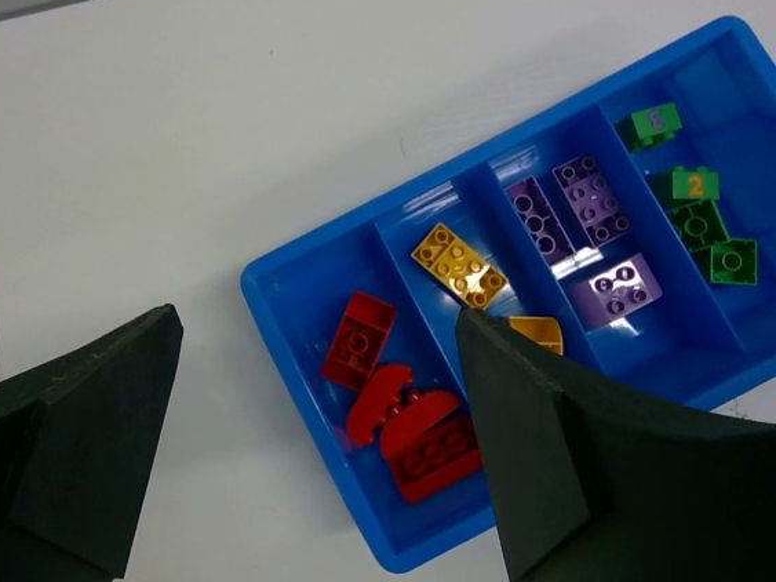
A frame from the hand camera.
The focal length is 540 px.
Question: In the camera view, is neither 'the gripper is left of the green lego located at <648, 127>' nor 'the green lego located at <648, 127> is right of the gripper' false?
Answer: yes

Question: If this image is rotated 90 degrees counterclockwise, would the green lego located at <648, 127> end up below or above the gripper?
Answer: above

